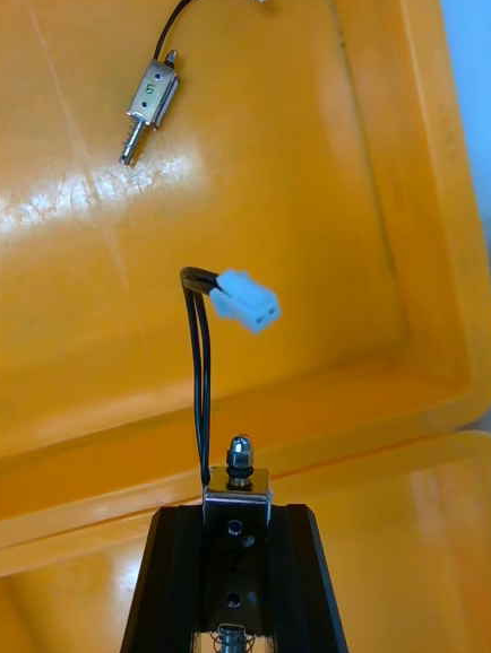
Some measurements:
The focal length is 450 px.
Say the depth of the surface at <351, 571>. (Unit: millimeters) approx. 310 mm
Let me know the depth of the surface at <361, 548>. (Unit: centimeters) approx. 30.5 cm
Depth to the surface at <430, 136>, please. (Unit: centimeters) approx. 17.9 cm
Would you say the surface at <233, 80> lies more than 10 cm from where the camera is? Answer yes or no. yes
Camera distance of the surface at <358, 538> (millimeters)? approx. 303 mm
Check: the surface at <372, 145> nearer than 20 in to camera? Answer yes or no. yes
